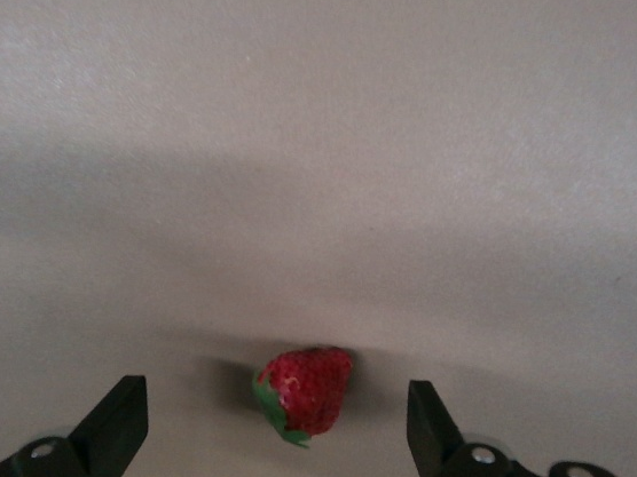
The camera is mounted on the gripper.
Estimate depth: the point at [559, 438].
The depth is 7.0 in.

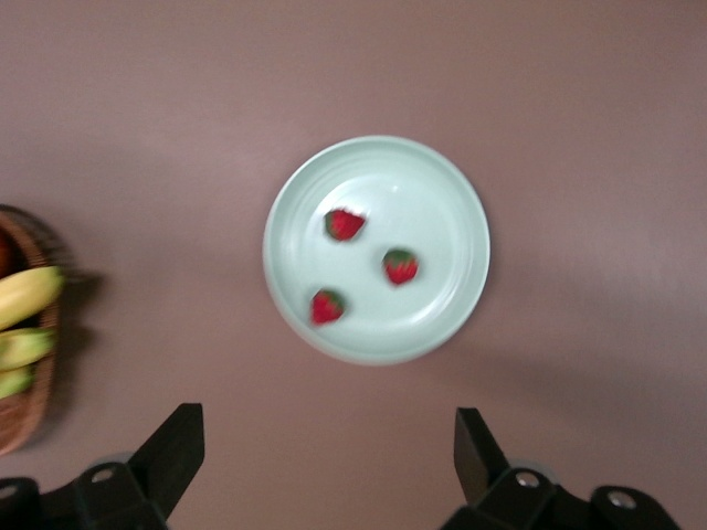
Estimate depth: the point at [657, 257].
The depth is 14.6 in.

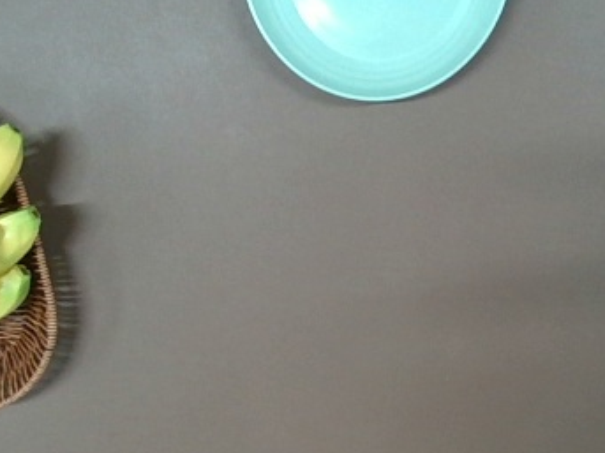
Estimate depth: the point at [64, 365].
The depth is 24.8 in.

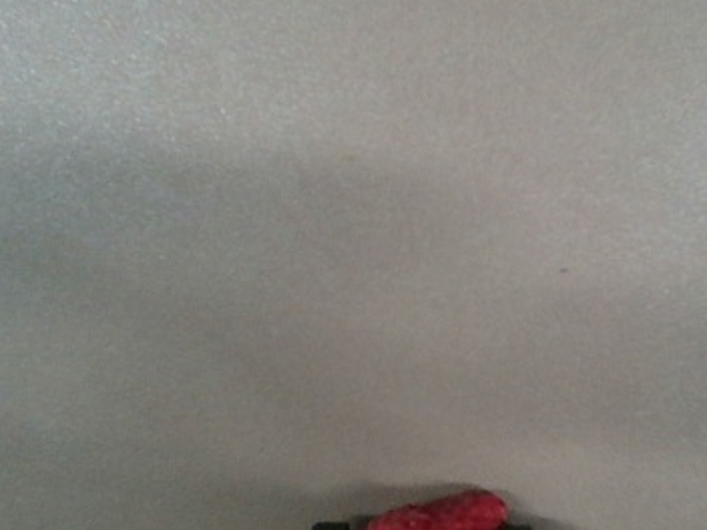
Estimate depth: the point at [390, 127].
The depth is 6.0 in.

